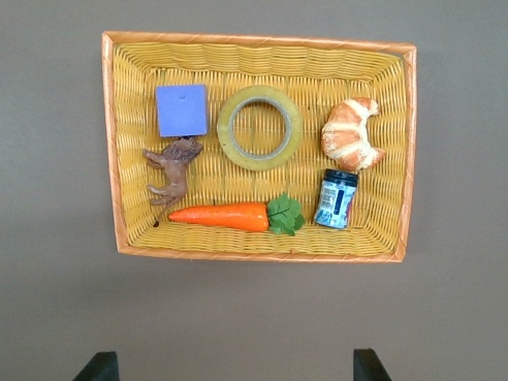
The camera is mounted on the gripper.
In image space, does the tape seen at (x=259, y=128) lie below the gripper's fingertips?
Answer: No.
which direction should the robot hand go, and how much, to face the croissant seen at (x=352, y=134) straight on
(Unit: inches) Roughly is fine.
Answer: The offset is 5 inches to the right and 5 inches up.
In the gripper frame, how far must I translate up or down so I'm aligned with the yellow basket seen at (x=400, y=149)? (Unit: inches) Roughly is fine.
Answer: 4 inches up in the wrist view.
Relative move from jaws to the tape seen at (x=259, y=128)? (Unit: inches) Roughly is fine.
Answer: 0 inches to the right, 5 inches up and 17 inches forward, relative to the hand.
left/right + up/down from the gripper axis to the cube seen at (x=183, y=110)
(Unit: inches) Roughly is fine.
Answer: In the gripper's frame, pointing the fingers straight at the cube seen at (x=183, y=110) calls for a shift of 3 inches to the left and 6 inches up.
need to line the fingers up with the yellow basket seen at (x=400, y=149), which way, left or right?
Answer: From what I can see, right.
